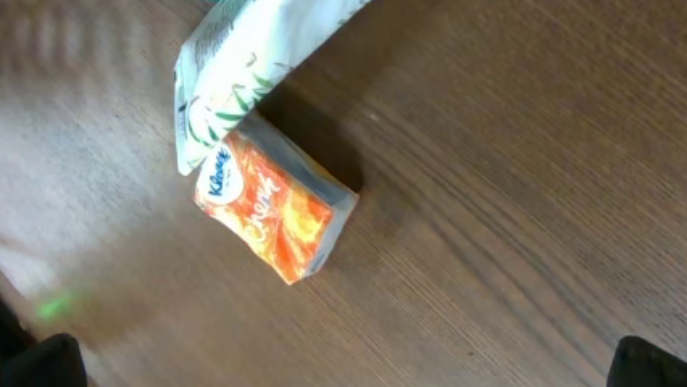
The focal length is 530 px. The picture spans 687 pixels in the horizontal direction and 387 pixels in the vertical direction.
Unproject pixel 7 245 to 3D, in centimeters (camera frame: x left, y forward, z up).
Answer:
(26.2, 40.5, -4.1)

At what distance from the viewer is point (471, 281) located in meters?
0.234

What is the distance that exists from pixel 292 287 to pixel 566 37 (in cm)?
17.9

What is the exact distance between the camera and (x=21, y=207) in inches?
15.04

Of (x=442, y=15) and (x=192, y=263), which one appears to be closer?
(x=442, y=15)

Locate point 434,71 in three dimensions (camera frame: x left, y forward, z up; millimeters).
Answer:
(-38, 217, 51)

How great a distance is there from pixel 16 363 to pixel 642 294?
206mm

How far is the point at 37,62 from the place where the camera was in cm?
33.2

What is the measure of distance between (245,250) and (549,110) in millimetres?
173

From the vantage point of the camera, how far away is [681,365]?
0.262 feet

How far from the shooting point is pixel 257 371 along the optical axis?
31.1 centimetres

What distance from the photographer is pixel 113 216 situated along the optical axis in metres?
0.336

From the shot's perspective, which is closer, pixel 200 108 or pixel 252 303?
pixel 200 108

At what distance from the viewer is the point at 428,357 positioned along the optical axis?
255mm

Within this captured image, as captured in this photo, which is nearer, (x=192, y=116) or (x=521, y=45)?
(x=521, y=45)

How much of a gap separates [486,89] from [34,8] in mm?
285

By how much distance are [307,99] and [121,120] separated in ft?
0.432

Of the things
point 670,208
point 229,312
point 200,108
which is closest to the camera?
point 670,208

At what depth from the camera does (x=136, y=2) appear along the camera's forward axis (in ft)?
0.924

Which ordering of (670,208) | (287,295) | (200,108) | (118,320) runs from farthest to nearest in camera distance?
(118,320) > (287,295) > (200,108) > (670,208)

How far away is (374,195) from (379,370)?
0.092 meters

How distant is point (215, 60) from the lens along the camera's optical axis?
0.680ft

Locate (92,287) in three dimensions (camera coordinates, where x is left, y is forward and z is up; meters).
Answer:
(0.175, 0.366, -0.066)
